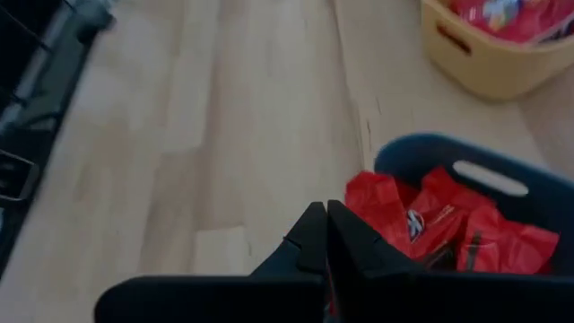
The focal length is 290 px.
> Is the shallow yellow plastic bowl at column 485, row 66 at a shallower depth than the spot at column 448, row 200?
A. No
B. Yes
A
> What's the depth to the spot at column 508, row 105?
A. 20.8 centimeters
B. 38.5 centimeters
A
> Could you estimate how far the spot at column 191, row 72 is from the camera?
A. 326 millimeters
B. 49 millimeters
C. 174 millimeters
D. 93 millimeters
A
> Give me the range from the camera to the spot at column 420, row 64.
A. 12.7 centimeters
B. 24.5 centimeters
B
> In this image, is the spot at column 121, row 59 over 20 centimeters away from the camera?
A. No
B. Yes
B
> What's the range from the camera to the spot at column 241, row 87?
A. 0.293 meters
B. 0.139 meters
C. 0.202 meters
A
